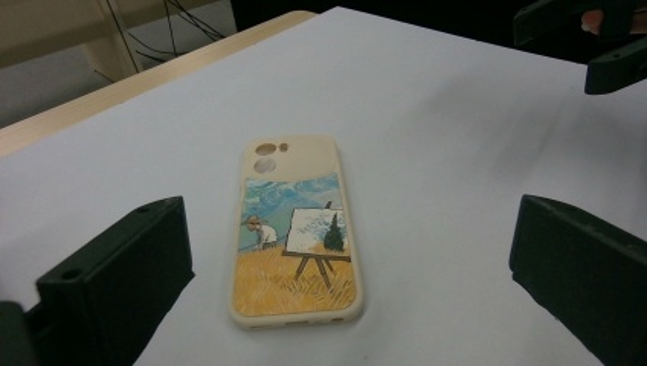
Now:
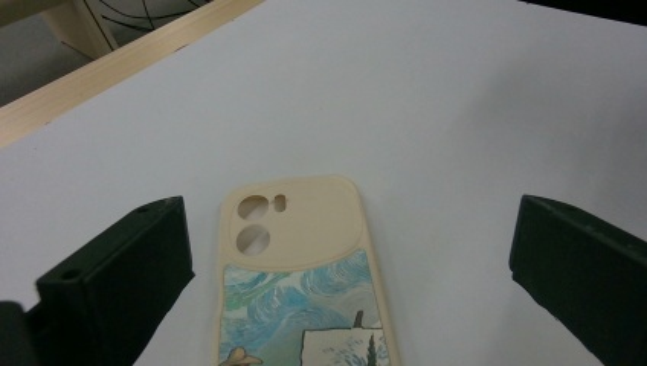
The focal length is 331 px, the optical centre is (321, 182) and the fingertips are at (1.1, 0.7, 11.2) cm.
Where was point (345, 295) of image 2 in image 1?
[321, 193]
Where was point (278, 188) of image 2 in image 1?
[283, 139]
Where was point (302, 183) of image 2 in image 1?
[299, 138]
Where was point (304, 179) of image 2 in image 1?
[300, 135]
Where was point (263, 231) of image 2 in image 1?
[272, 161]
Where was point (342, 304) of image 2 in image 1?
[319, 197]
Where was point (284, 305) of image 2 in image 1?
[282, 197]
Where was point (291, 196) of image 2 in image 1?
[291, 144]
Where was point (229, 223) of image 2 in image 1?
[249, 156]
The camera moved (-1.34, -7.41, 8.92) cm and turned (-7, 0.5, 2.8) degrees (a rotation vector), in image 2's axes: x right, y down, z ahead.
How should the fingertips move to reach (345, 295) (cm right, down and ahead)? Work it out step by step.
Same point in image 1: (321, 193)
Lens distortion: small
Without the rotation = (321, 193) rotated by (7, -0.5, -2.8) degrees = (318, 153)
Shift in y = 153 - 295 = -142 px
Pixels from centre = 153 - 182 = -29 px
Depth = (focal length * move down - pixels from centre * move ahead) / shift = (331 * (-7.41) - (-29) * 8.92) / (-142) = (-2452.71 - (-258.68)) / (-142) = -2194.03 / (-142) = 15.5 cm
Right of the camera = (x - centre x) * depth / focal length = (345 - 321) * 15.5 / 331 = 1.1 cm
Down from the camera = (y - centre y) * depth / focal length = (295 - 182) * 15.5 / 331 = 5.3 cm
From the fingertips = (right, down, depth) - fingertips = (1.1, 5.3, 15.5) - (1.1, 0.7, 11.2) = (0.0, 4.6, 4.3) cm
Is that point where the fingertips would close? no
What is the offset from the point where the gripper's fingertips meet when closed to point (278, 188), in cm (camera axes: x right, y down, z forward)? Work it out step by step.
Same point in image 1: (283, 139)
Lens distortion: small
Without the rotation = (283, 139) rotated by (7, -0.5, -2.8) degrees = (276, 99)
Shift in y = 99 - 188 = -89 px
Pixels from centre = 99 - 182 = -83 px
Depth = (focal length * move down - pixels from centre * move ahead) / shift = (331 * (-7.41) - (-83) * 8.92) / (-89) = (-2452.71 - (-740.36)) / (-89) = -1712.35 / (-89) = 19.2 cm
Right of the camera = (x - centre x) * depth / focal length = (278 - 321) * 19.2 / 331 = -2.5 cm
Down from the camera = (y - centre y) * depth / focal length = (188 - 182) * 19.2 / 331 = 0.3 cm
From the fingertips = (right, down, depth) - fingertips = (-2.5, 0.3, 19.2) - (1.1, 0.7, 11.2) = (-3.6, -0.4, 8.0) cm
Is that point where the fingertips would close? no
